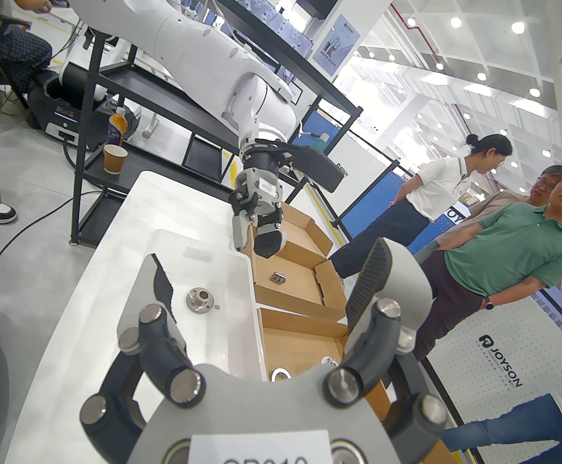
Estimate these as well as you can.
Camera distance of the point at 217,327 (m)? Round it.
0.39
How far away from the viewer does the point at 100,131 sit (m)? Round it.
1.16
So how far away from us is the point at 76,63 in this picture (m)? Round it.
1.04
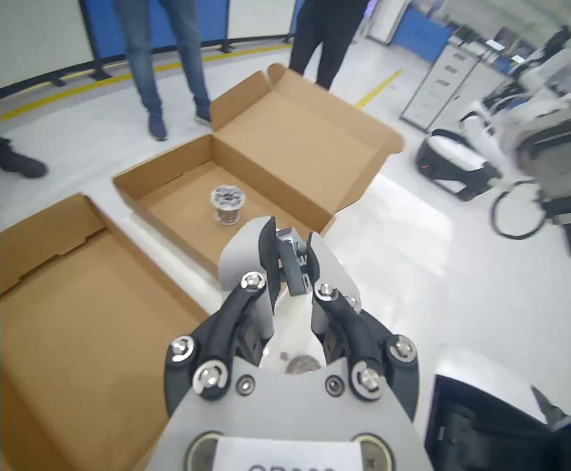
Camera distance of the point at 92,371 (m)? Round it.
0.24
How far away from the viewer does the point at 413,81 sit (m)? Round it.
3.43
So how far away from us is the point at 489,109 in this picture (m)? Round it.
2.31
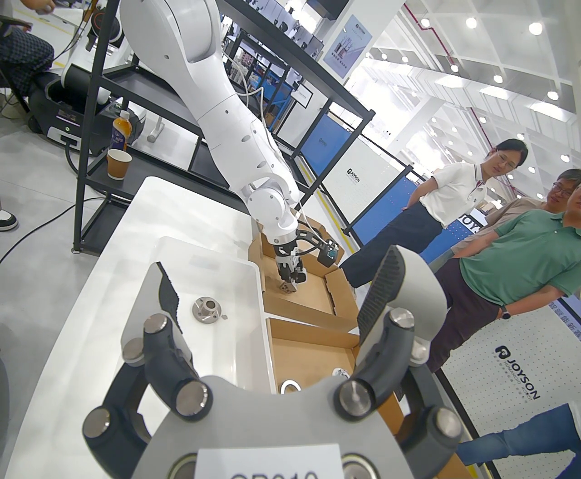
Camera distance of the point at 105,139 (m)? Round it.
1.18
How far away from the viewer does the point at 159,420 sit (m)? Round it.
0.26
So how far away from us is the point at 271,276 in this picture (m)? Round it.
0.59
